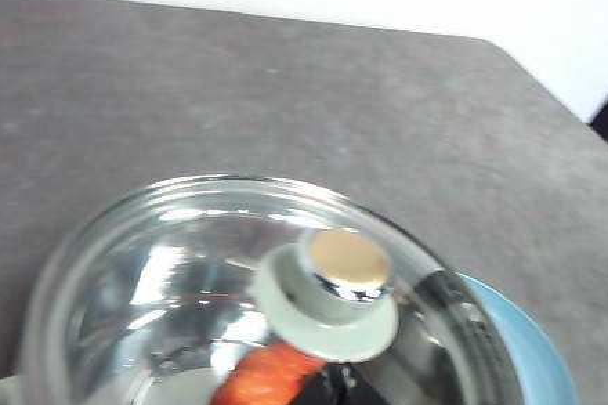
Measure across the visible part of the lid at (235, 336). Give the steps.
Actual span ≈ 24.3 cm
Edges: (26, 344), (492, 327)
Apparent span = sqrt((492 - 26)^2 + (344 - 327)^2) = 466 px
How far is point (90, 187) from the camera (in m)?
0.523
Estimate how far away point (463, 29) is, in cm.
111.1
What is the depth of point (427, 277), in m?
0.387
